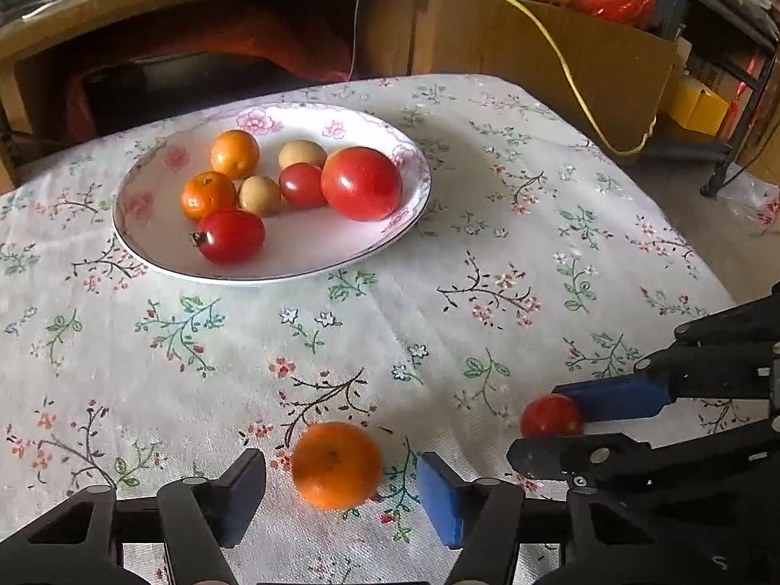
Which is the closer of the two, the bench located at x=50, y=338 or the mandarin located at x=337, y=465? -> mandarin
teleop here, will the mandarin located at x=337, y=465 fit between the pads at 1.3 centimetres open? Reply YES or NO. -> NO
